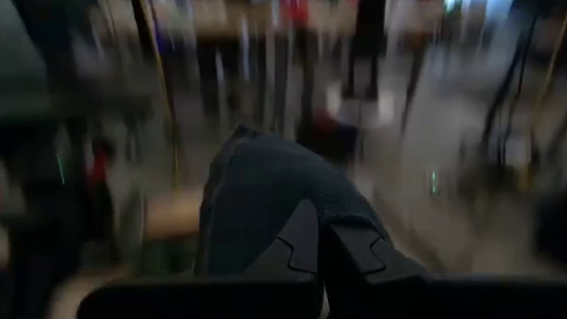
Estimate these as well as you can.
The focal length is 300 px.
What is the distance between the camera and the spot at <151, 220> in cm? Tell me briefly. Around 72 cm.
Looking at this photo, what's the depth of the spot at <486, 173> in cm? Tell me briefly. About 207 cm from the camera.
What's the range from the camera to the spot at <346, 111> in cm? Tell me briefly. About 164 cm.
For the spot at <410, 63> and the spot at <311, 8>, how much farther from the camera is the first in cm? Tell me briefly. About 56 cm.
The spot at <444, 140> is how far from the spot at <346, 111> in cm? Tell me briefly. approx 130 cm
Estimate the camera's range to the spot at <444, 140>. Use cm. Tell me briefly. 247 cm from the camera.
